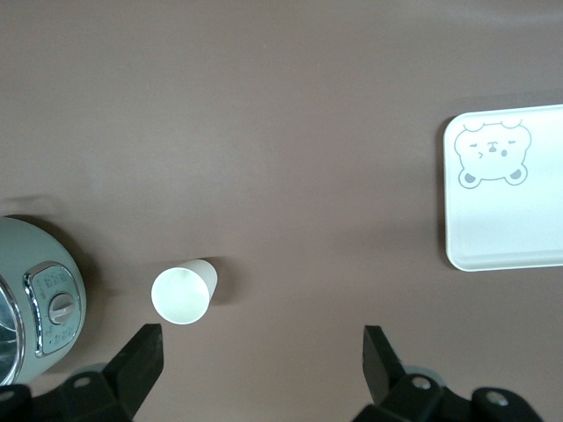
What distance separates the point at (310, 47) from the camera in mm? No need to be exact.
approximately 469 millimeters
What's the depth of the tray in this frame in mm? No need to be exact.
approximately 482 millimeters
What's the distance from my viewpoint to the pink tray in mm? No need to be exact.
not visible
